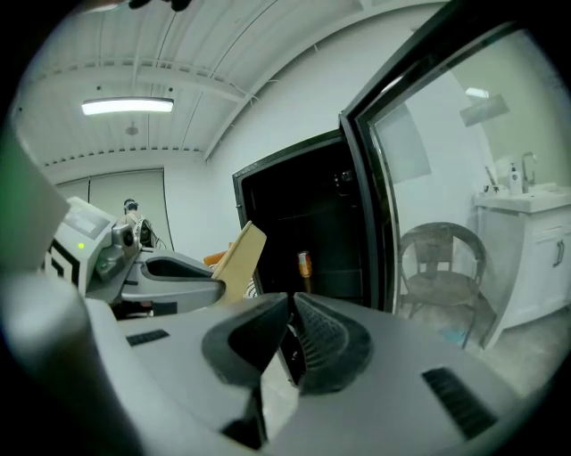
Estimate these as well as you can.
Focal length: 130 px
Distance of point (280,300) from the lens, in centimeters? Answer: I'd say 9.4 centimeters.
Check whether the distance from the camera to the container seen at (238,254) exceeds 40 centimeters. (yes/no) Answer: no
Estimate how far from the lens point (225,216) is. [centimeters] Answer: It's about 246.5 centimeters away.
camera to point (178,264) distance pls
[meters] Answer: Point (178,264) sits about 0.130 meters away.
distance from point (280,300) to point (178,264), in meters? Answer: Around 0.130 meters.
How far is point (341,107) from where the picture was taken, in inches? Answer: 32.6 inches, roughly.
